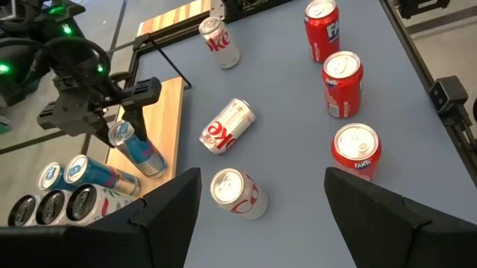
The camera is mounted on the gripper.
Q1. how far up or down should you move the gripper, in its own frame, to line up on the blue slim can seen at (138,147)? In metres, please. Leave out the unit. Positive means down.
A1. 0.106

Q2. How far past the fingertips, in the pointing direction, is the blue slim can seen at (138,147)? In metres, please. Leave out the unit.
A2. 0.288

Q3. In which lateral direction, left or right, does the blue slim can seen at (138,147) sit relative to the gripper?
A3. left

